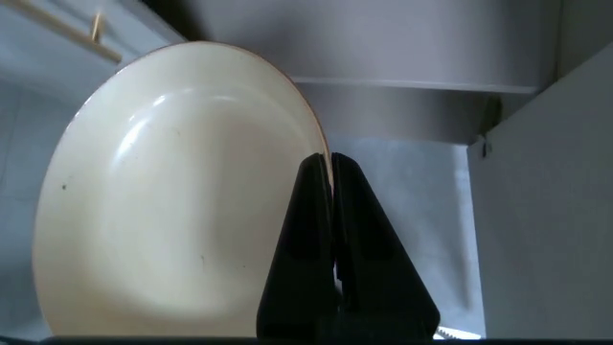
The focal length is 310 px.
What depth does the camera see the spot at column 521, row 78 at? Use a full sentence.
From the viewpoint of this photo, the spot at column 521, row 78 is 0.359 meters away.

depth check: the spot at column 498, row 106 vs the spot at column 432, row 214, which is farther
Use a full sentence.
Of the spot at column 498, row 106 and the spot at column 432, row 214, the more remote from the camera is the spot at column 432, row 214.

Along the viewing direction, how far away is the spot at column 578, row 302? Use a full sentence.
From the viewpoint of this photo, the spot at column 578, row 302 is 0.308 meters away.

